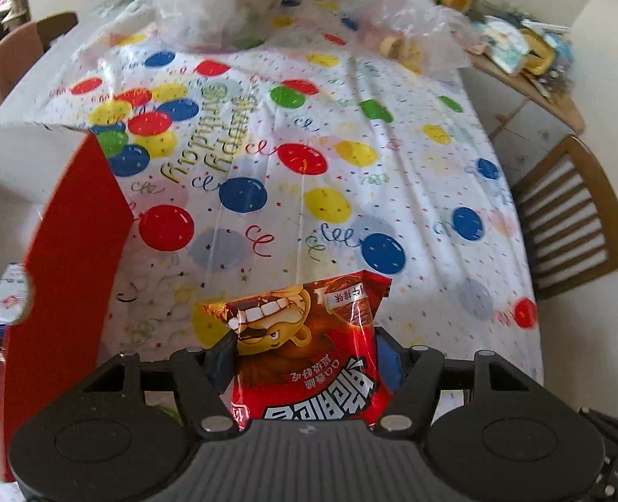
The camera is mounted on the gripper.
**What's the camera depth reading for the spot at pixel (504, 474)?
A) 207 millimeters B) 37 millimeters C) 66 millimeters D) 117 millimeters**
B)

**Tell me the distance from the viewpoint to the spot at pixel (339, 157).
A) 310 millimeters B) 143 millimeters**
A)

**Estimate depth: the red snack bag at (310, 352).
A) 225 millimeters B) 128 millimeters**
B)

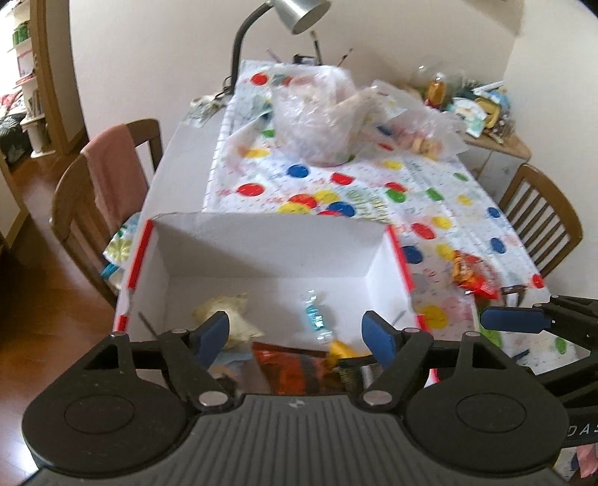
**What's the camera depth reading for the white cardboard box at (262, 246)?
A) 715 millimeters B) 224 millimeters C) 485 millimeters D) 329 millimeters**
D)

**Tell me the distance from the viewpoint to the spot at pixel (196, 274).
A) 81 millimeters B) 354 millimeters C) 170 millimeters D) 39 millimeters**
B)

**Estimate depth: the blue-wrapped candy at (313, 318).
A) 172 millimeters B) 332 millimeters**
B)

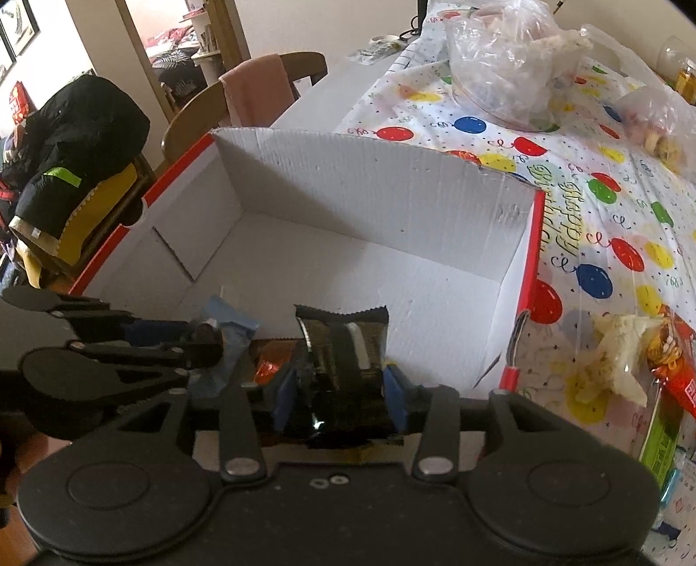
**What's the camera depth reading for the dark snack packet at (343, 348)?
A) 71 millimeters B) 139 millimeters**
B)

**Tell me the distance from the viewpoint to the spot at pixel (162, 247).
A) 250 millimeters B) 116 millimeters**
A)

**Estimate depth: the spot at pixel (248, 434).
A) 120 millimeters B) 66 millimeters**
B)

